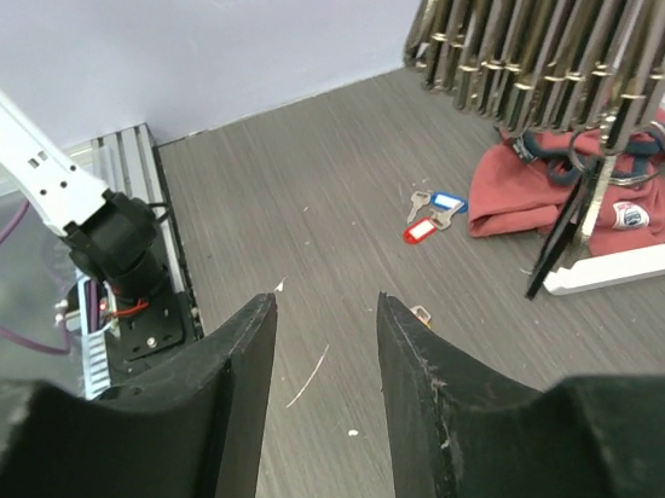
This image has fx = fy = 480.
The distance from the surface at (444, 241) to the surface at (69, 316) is 46.5cm.
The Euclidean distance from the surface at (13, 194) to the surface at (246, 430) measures 76.7cm.
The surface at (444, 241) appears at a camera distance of 58.4cm.
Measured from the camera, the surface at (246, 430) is 10.0cm away.
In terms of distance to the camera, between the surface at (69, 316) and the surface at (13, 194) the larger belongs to the surface at (13, 194).
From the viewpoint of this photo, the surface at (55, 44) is 63.0cm away.
